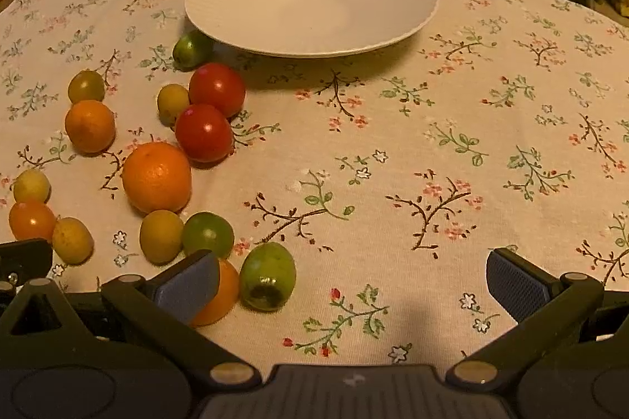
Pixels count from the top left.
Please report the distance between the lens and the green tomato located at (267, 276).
Estimated at 7.1 inches.
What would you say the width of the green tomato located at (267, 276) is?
The green tomato located at (267, 276): about 1.0 inches.
